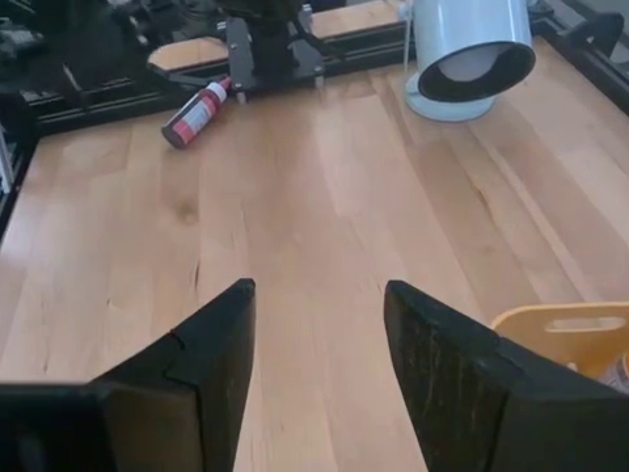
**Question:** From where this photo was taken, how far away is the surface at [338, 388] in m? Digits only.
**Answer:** 0.328

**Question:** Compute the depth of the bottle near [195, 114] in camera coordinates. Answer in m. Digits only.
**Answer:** 0.515

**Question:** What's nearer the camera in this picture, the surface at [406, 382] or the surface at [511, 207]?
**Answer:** surface at [406, 382]

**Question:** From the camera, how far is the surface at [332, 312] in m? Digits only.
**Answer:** 0.369

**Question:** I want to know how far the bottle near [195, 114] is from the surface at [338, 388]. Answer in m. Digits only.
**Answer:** 0.366

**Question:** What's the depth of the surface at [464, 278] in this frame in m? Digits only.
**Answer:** 0.379

